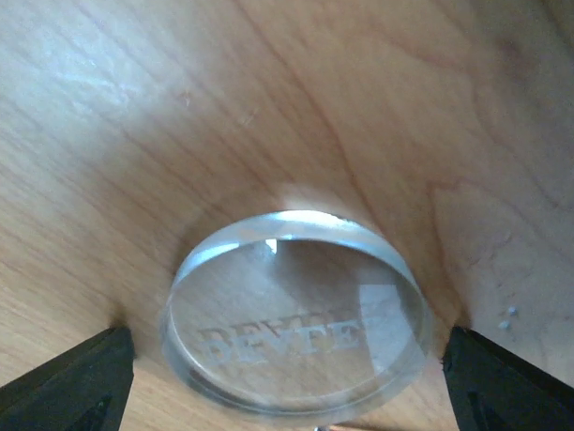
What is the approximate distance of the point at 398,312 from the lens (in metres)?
0.089

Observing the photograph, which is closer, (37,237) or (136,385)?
(37,237)

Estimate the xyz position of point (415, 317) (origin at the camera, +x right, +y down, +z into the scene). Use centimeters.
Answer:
(3.2, 2.5, 9.1)

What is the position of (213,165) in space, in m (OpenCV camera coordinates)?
(-0.014, -0.010, 0.071)

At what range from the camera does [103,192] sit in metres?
0.074

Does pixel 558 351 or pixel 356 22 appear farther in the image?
pixel 558 351

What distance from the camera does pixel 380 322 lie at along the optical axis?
0.300 ft

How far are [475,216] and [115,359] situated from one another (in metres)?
0.087

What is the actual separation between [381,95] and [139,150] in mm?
46

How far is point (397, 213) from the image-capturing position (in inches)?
2.99

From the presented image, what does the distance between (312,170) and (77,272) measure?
2.33 inches

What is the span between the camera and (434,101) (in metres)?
0.065

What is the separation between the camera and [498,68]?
6.2cm

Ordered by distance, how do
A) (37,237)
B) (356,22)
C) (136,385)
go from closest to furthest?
(356,22), (37,237), (136,385)

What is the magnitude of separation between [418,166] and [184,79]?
0.046 m

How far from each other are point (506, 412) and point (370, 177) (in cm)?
5.2

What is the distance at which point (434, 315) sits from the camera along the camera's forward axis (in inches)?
3.55

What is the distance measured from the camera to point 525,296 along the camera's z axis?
8.7cm

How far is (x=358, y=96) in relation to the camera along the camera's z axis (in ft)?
0.212

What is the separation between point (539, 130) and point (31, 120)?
0.307 feet

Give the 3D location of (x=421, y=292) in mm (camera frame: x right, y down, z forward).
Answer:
(32, 18, 86)

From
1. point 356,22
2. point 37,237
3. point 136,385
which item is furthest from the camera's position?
point 136,385
